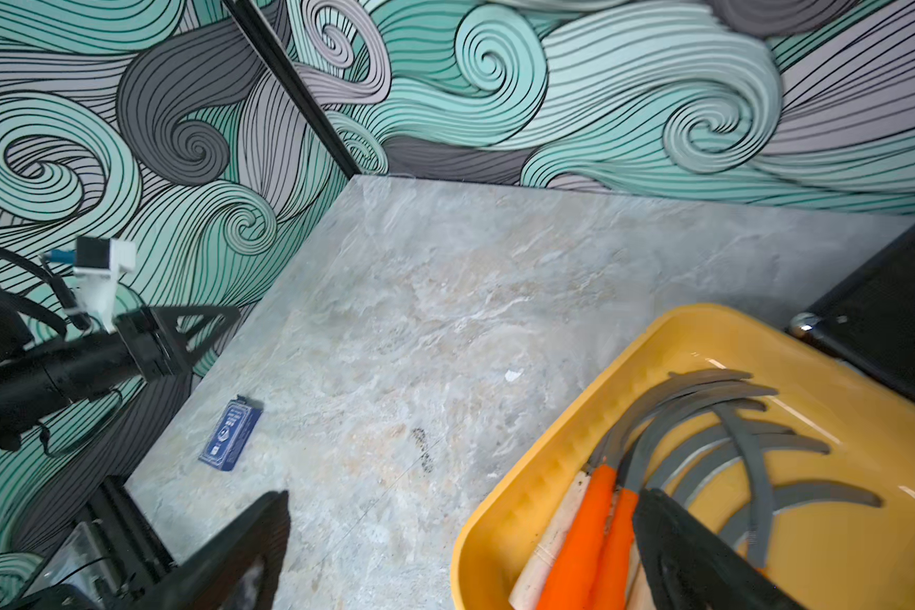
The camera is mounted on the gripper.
how far forward must the claw go to be level with the yellow tray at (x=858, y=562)
Answer in a sentence. -> That'd be 10.4 centimetres.
I'm trying to aim at the orange handle at (x=562, y=598) — tell me the sideways and up/down shift. Answer in a sentence. -> That's 8.9 centimetres to the right and 25.0 centimetres down.
how far till the fingertips are even with the orange handle at (x=562, y=598)
Tell me briefly. -> About 10.3 centimetres along the axis.
how much do we translate the arm in the plane normal to the approach direction to target the yellow tray
Reply in plain English. -> Needs 31.7 centimetres to the right and 20.3 centimetres down to point at the yellow tray.
